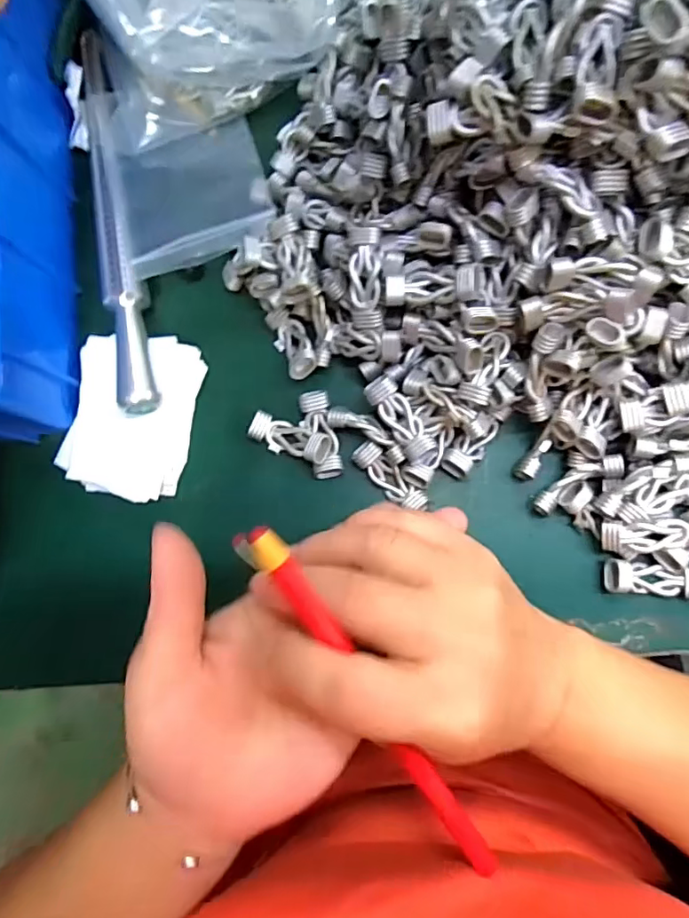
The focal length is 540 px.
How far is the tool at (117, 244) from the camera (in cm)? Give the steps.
Opposite edges: (86, 31), (141, 414)
Real span across the line of sight ≈ 21.2 cm
Apparent span = sqrt((141 - 86)^2 + (414 - 31)^2) = 387 px
Depth = focal length * real span / apparent span = 540 * 21.2 / 387 = 29.6 cm
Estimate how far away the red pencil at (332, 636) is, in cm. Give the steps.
Opposite edges: (253, 529), (488, 877)
Real span across the line of sight ≈ 14.7 cm
Apparent span = sqrt((488 - 253)^2 + (877 - 529)^2) = 420 px
Depth = focal length * real span / apparent span = 540 * 14.7 / 420 = 18.9 cm
